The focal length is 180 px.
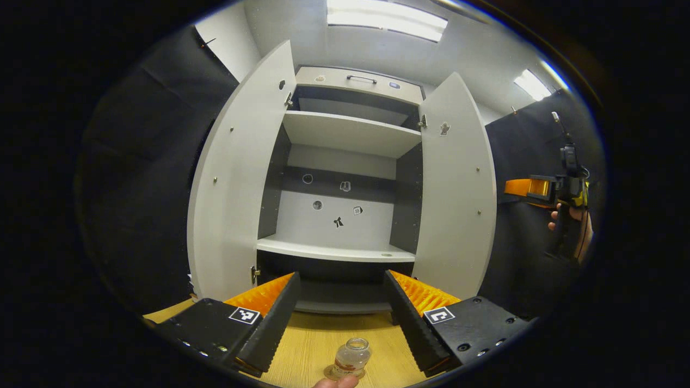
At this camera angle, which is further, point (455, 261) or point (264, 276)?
point (264, 276)

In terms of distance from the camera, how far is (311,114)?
0.47 metres

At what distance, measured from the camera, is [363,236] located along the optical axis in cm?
71.2

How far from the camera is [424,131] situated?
49.0 cm

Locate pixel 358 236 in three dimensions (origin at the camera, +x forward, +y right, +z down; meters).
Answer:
(0.710, 0.057, 0.202)

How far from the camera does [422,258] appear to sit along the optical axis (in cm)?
41.9

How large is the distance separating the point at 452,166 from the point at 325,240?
21.85 inches

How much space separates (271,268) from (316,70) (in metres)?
0.88

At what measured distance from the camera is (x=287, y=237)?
671mm

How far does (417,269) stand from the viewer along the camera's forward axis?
1.399 ft

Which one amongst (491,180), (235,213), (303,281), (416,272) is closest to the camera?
(491,180)

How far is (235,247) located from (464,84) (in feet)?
2.15

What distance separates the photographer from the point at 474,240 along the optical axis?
0.823 feet

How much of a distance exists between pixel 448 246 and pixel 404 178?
377 mm

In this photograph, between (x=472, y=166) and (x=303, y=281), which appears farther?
(x=303, y=281)

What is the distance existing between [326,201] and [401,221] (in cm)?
30.6

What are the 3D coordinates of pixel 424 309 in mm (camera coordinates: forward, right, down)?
(74, 46, 77)

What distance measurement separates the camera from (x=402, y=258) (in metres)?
0.44

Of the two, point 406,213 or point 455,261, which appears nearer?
point 455,261

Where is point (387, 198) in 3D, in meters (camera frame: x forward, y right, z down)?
(0.727, 0.177, 0.023)

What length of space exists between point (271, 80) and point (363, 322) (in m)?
0.84

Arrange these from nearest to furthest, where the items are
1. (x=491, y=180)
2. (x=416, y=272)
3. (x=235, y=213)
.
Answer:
1. (x=491, y=180)
2. (x=235, y=213)
3. (x=416, y=272)

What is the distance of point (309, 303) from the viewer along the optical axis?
42.5 cm
